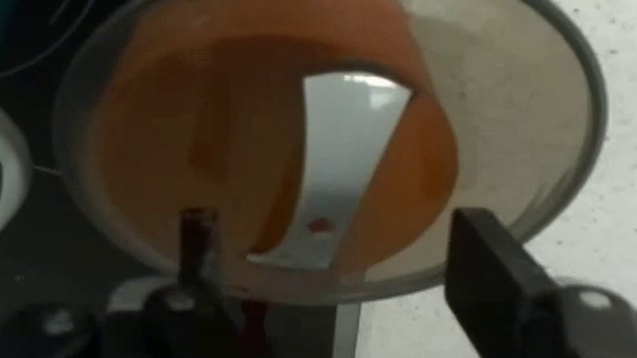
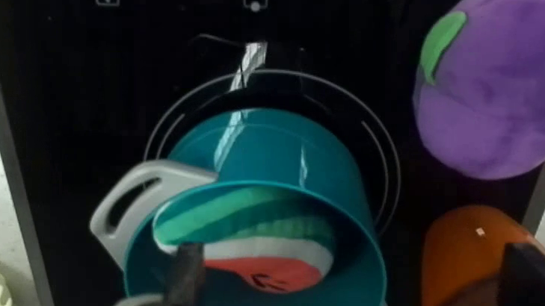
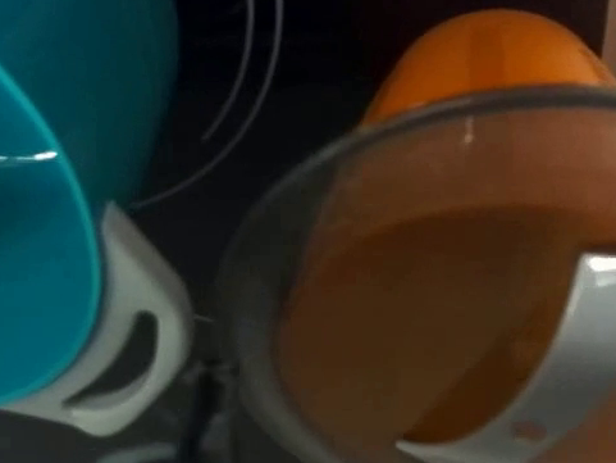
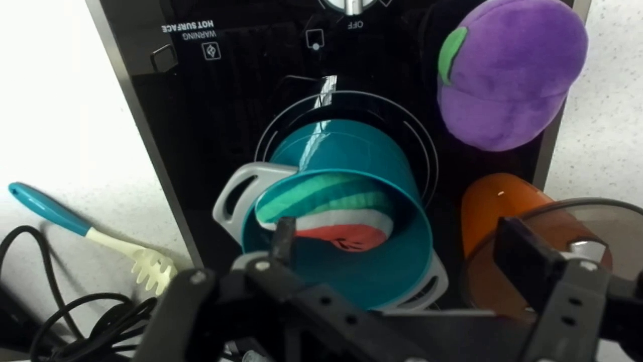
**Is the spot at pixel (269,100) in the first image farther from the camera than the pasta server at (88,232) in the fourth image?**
No

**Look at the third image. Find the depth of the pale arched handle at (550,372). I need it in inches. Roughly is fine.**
6 inches

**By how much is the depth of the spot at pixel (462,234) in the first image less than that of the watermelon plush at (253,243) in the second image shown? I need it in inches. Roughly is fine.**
2 inches

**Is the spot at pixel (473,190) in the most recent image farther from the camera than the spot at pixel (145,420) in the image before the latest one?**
No

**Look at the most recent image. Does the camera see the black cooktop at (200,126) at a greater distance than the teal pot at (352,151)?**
Yes

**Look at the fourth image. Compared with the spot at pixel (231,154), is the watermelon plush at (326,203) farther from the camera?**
No

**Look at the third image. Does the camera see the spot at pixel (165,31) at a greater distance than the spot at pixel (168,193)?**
No

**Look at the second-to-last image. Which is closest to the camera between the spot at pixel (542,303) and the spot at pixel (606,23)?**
The spot at pixel (542,303)

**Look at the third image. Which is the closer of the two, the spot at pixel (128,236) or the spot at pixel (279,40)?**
The spot at pixel (128,236)

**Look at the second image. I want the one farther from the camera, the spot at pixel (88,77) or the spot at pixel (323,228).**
The spot at pixel (88,77)

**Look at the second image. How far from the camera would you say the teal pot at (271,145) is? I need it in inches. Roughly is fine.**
9 inches

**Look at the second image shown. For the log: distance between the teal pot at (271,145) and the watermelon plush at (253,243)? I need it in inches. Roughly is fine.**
2 inches

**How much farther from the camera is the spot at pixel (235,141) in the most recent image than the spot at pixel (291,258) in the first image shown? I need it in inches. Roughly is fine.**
4 inches

